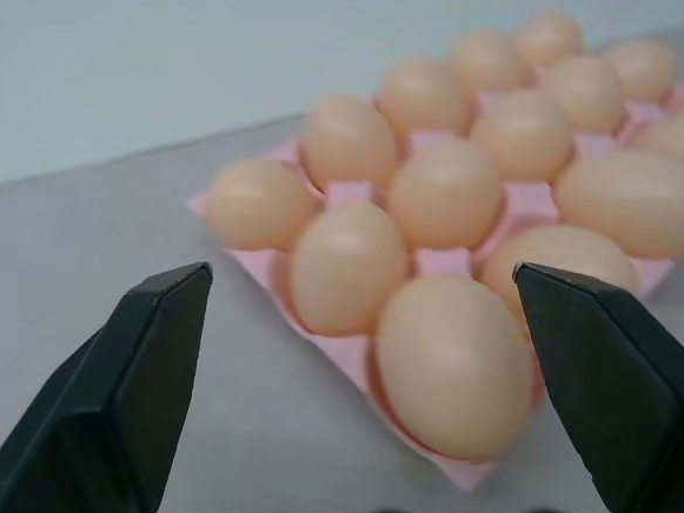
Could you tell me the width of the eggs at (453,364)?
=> 39 mm
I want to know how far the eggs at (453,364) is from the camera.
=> 113 mm
